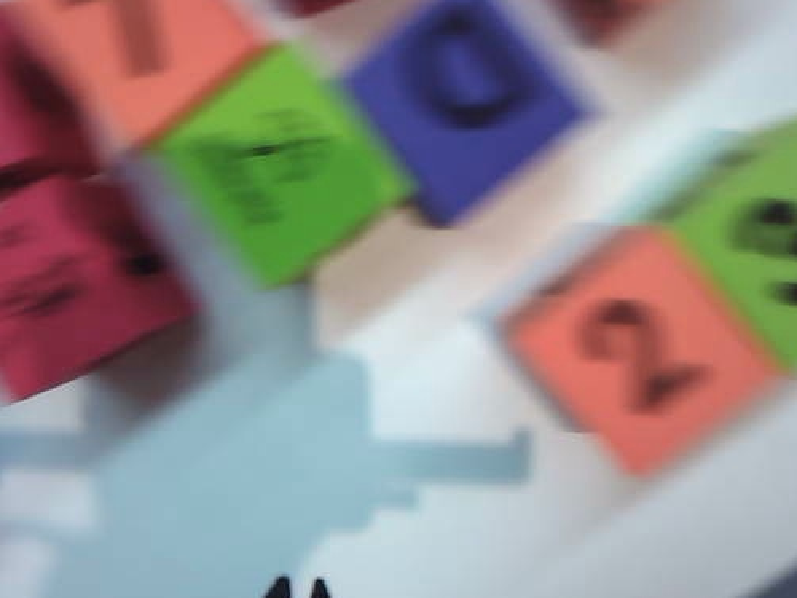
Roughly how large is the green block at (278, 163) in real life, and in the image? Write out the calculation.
True size ≈ 5.2 cm
Endpoints: (220, 91), (342, 241)
Apparent size = sqrt((342 - 220)^2 + (241 - 91)^2) = 193 px
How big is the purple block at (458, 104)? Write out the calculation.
True size ≈ 4.7 cm
Endpoints: (398, 31), (513, 170)
Apparent size = sqrt((513 - 398)^2 + (170 - 31)^2) = 180 px
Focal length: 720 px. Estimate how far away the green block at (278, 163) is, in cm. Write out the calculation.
Depth = focal length * true size / apparent size = 720 * 5.2 / 193 = 19.4 cm
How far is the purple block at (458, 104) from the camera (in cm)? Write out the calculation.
Depth = focal length * true size / apparent size = 720 * 4.7 / 180 = 18.8 cm
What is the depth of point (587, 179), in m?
0.238
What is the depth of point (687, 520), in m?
0.249
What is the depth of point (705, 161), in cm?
23.4
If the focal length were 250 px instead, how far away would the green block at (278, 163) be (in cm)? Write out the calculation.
Depth = focal length * true size / apparent size = 250 * 5.2 / 193 = 6.7 cm
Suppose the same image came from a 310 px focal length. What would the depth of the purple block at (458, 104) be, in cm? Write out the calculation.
Depth = focal length * true size / apparent size = 310 * 4.7 / 180 = 8.1 cm
